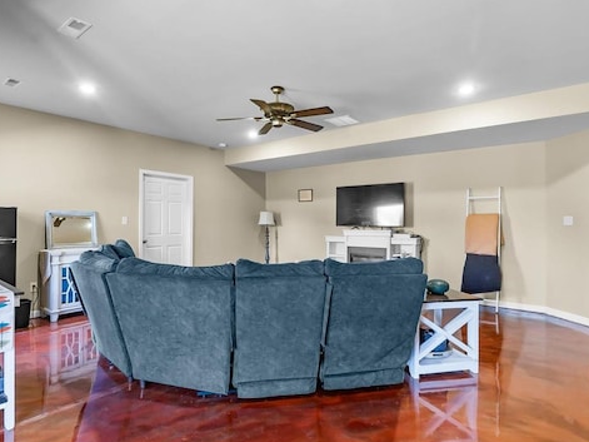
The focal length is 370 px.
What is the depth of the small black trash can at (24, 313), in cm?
405.5
